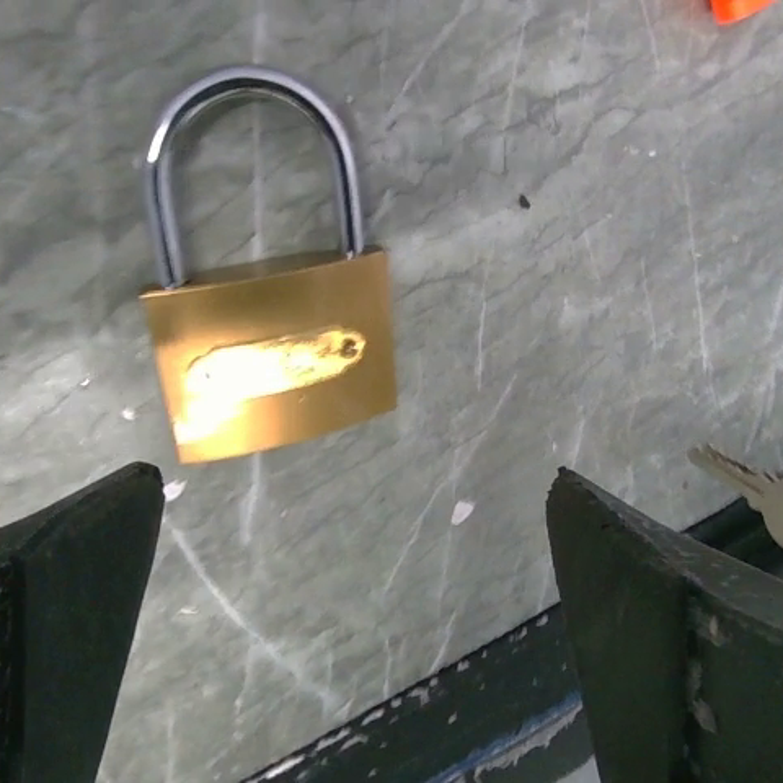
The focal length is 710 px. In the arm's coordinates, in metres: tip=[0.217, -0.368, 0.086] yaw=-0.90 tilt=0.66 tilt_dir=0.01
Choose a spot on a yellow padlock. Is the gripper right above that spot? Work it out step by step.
Yellow padlock: pixel (269, 330)
Going straight down, the gripper lands at: (276, 391)
Error right in the picture ≈ -0.001 m
Error up in the picture ≈ 0.018 m
Picture right, in the arm's axes = (cos(yaw), sin(yaw)) = (cos(-0.90), sin(-0.90)) = (0.622, -0.783)
Picture up, in the arm's axes = (-sin(yaw), cos(yaw)) = (0.783, 0.622)
Move = error right · picture right + error up · picture up = -0.001 · (0.622, -0.783) + 0.018 · (0.783, 0.622) = (0.013, 0.012) m
Goal = tip + move = (0.217, -0.368) + (0.013, 0.012) = (0.230, -0.356) m
Distance to move = √(0.013² + 0.012²) = 0.018 m
Lined up (within 0.02 m)? 0.018 < 0.02, so yes
